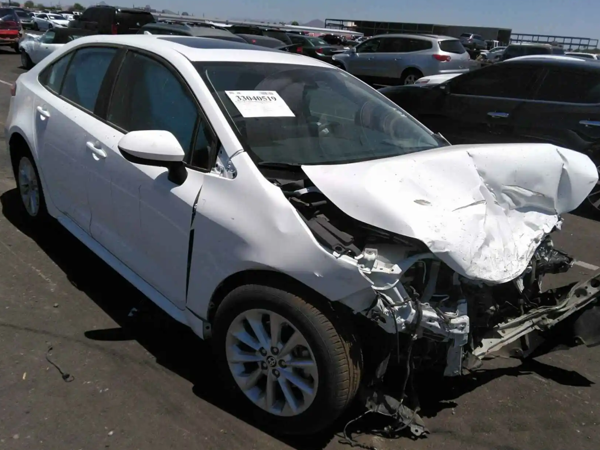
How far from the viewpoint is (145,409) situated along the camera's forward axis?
2737mm

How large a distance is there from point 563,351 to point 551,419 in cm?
77

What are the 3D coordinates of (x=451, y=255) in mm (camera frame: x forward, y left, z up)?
(2259, -645, -128)

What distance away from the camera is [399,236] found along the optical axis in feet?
7.71

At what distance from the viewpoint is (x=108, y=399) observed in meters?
2.78

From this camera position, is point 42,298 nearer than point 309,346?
No

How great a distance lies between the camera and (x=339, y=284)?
2.23m

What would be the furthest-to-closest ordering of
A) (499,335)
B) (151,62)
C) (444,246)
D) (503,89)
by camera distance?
(503,89), (151,62), (499,335), (444,246)

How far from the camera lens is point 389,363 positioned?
97.5 inches

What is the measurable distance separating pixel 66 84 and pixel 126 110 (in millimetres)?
1002

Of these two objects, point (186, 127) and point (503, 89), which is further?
point (503, 89)

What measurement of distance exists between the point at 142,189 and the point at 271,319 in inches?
43.2

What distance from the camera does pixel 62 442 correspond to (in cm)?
249

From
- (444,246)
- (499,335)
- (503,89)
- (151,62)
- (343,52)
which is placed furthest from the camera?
(343,52)

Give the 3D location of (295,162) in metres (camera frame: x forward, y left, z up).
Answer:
(2.81, 0.02, 0.33)

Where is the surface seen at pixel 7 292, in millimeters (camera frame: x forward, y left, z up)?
(3755, 2045, -474)

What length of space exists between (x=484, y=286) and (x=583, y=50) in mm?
57772

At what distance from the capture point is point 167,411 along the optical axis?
273 centimetres

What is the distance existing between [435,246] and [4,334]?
2658 millimetres

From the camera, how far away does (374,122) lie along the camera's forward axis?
11.5 ft

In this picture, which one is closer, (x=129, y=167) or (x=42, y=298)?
(x=129, y=167)

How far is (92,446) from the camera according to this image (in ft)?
8.14

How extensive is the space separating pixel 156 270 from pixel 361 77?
1513 centimetres
